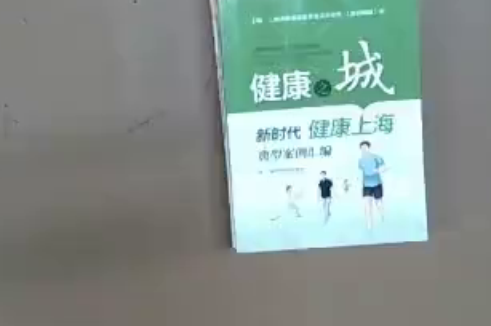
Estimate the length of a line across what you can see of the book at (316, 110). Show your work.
Physical span ≈ 17.4 cm
Opposite edges: (223, 117), (421, 104)
Span in pixels = sqrt((421 - 223)^2 + (117 - 104)^2) = 198 px
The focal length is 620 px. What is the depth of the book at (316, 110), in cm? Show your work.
Distance = focal length * physical span / span in pixels = 620 * 17.4 / 198 = 54.5 cm
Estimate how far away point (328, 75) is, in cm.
54.0
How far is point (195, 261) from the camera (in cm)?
60.2
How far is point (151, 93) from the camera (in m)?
0.58
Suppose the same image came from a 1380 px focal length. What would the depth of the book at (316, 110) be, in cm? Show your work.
Distance = focal length * physical span / span in pixels = 1380 * 17.4 / 198 = 121.3 cm
